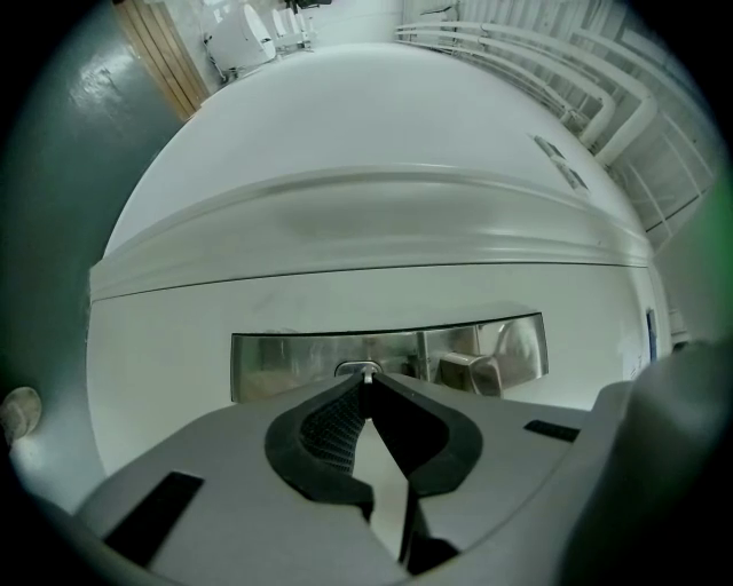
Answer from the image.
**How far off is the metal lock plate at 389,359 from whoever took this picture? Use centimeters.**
It's about 13.2 centimeters away.

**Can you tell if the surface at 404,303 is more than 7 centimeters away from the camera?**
yes

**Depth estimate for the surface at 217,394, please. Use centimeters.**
I'd say 12.8 centimeters.

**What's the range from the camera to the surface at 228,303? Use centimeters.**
It's 15.2 centimeters away.

